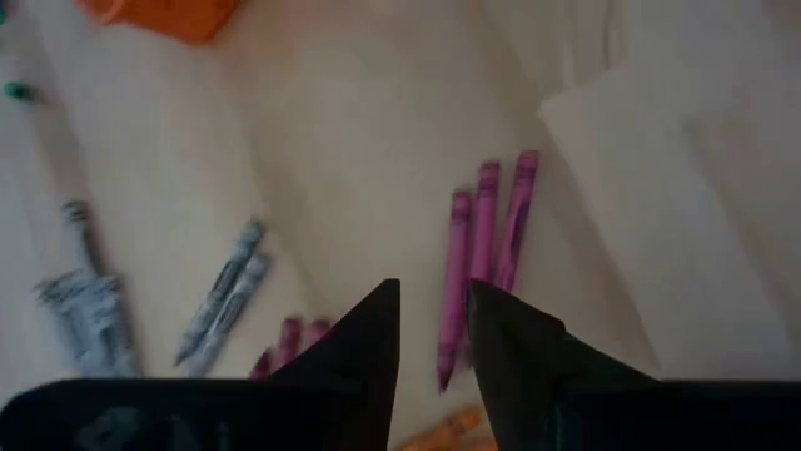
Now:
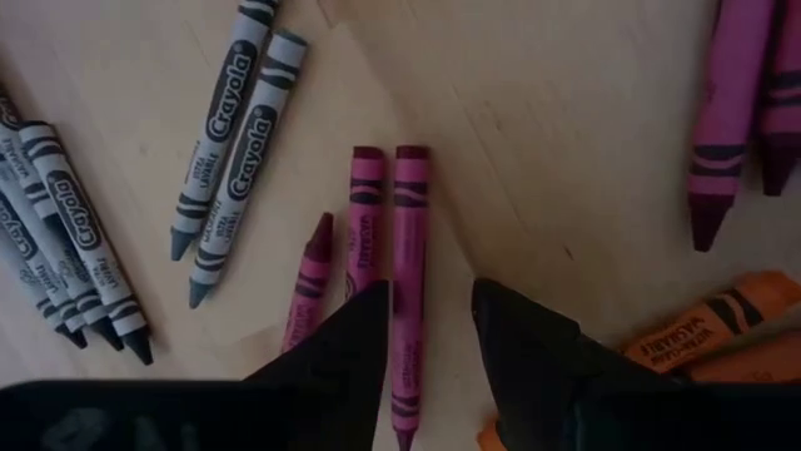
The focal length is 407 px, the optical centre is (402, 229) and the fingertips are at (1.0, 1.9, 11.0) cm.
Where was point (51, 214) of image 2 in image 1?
[106, 328]
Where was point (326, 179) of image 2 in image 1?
[269, 331]
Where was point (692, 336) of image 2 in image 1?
[434, 440]
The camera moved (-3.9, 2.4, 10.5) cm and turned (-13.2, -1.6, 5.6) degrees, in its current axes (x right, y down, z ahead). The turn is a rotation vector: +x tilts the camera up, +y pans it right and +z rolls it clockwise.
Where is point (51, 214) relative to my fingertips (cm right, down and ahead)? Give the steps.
Same point in image 1: (106, 328)
Lens distortion: small
Corrected for the turn = (106, 328) rotated by (13.2, 1.6, -5.6) degrees = (139, 258)
Disparity in x = 139 − 51 = 88 px
Pixels from centre = 139 − 402 = -263 px
Depth = (focal length × move right − pixels from centre × move ahead) ÷ disparity = (407 × (-3.9) − (-263) × 10.5) ÷ 88 = (-1587.3 − (-2761.5)) ÷ 88 = 1174.2 ÷ 88 = 13.3 cm
Right of the camera = (x − centre x) × depth ÷ focal length = (51 − 402) × 13.3 ÷ 407 = -11.5 cm
Down from the camera = (y − centre y) × depth ÷ focal length = (214 − 229) × 13.3 ÷ 407 = -0.5 cm
From the fingertips = (right, down, depth) − fingertips = (-11.5, -0.5, 13.3) − (1.0, 1.9, 11.0) = (-12.5, -2.4, 2.3) cm
If I closed now, would that point be between the fingertips? no
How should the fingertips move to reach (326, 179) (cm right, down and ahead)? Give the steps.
Same point in image 1: (269, 331)
Lens distortion: small
Corrected for the turn = (269, 331) rotated by (13.2, 1.6, -5.6) degrees = (291, 246)
Disparity in y = 246 − 179 = 67 px
Pixels from centre = 246 − 229 = 17 px
Depth = (focal length × move down − pixels from centre × move ahead) ÷ disparity = (407 × 2.4 − 17 × 10.5) ÷ 67 = (976.8 − 178.5) ÷ 67 = 798.3 ÷ 67 = 11.9 cm
Right of the camera = (x − centre x) × depth ÷ focal length = (326 − 402) × 11.9 ÷ 407 = -2.2 cm
Down from the camera = (y − centre y) × depth ÷ focal length = (179 − 229) × 11.9 ÷ 407 = -1.5 cm
From the fingertips = (right, down, depth) − fingertips = (-2.2, -1.5, 11.9) − (1.0, 1.9, 11.0) = (-3.2, -3.4, 0.9) cm
If I closed now, would that point be between the fingertips? no
